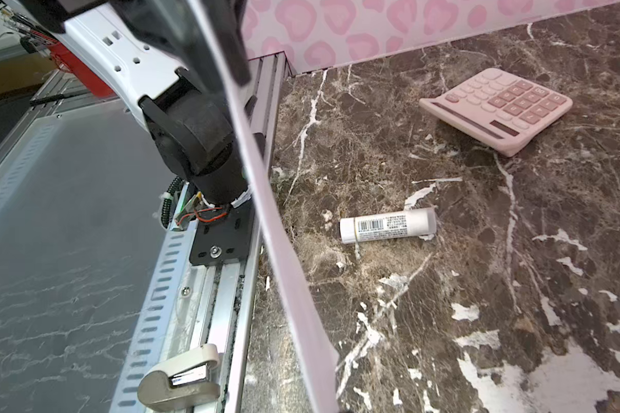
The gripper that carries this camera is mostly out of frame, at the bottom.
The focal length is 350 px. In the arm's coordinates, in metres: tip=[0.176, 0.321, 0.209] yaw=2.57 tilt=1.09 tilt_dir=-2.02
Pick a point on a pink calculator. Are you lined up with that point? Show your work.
Pink calculator: at (499, 108)
Where the gripper would land if lowered vertically: (330, 403)
Error right in the image ≈ 0.157 m
Error up in the image ≈ 0.308 m
Image right, in the arm's axes = (cos(yaw), sin(yaw)) = (cos(2.57), sin(2.57)) = (-0.841, 0.541)
Image up, in the arm's axes = (-sin(yaw), cos(yaw)) = (-0.541, -0.841)
Move = error right × image right + error up × image up = 0.157 × (-0.841, 0.541) + 0.308 × (-0.541, -0.841) = (-0.299, -0.174) m
Target = tip + move = (0.176, 0.321) + (-0.299, -0.174) = (-0.123, 0.147) m
Length of the move = √((-0.299)² + (-0.174)²) = 0.346 m
Lined up (within 0.02 m)? 0.346 ≥ 0.02, so no
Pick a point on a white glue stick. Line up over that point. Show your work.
White glue stick: at (404, 223)
Where the gripper would land if lowered vertically: (330, 403)
Error right in the image ≈ 0.030 m
Error up in the image ≈ 0.170 m
Image right, in the arm's axes = (cos(yaw), sin(yaw)) = (cos(2.57), sin(2.57)) = (-0.841, 0.541)
Image up, in the arm's axes = (-sin(yaw), cos(yaw)) = (-0.541, -0.841)
Move = error right × image right + error up × image up = 0.030 × (-0.841, 0.541) + 0.170 × (-0.541, -0.841) = (-0.117, -0.127) m
Target = tip + move = (0.176, 0.321) + (-0.117, -0.127) = (0.059, 0.194) m
Length of the move = √((-0.117)² + (-0.127)²) = 0.173 m
Lined up before the move (within 0.02 m)? 0.173 ≥ 0.02, so no
